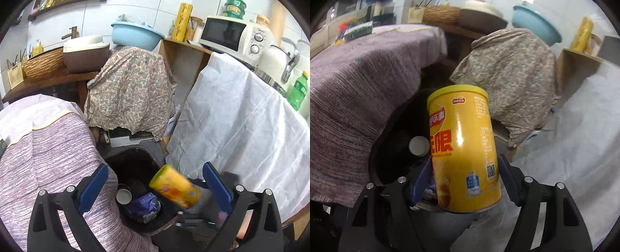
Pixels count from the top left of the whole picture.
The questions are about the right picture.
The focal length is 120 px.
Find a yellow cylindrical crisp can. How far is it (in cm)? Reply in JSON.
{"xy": [463, 147], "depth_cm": 9.0}
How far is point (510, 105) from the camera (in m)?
0.62
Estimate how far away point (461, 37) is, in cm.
52.7
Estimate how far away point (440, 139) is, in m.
0.10
